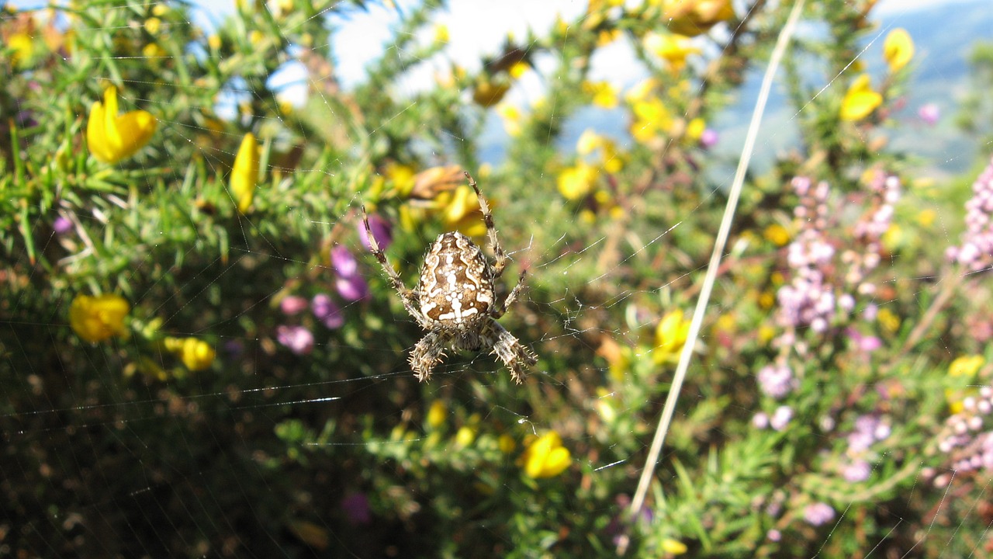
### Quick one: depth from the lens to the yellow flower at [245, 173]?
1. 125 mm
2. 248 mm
1.

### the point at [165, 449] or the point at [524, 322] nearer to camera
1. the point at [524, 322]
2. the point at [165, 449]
2.

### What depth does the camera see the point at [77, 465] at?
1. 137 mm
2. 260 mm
1.

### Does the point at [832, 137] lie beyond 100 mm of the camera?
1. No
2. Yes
2.

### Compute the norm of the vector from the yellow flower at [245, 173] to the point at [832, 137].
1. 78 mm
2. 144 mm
2.

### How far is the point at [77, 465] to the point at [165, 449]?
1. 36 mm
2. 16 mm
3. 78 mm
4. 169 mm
2.

